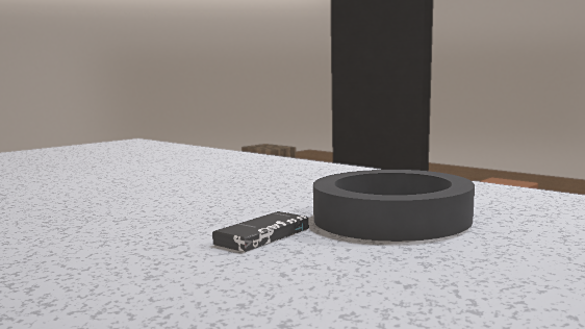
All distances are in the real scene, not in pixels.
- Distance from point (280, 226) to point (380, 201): 6 centimetres
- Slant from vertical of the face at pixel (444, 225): 0 degrees
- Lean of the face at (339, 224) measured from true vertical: 0 degrees
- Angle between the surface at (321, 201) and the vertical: 0 degrees
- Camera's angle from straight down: 81 degrees
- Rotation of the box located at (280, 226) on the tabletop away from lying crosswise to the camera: 50 degrees
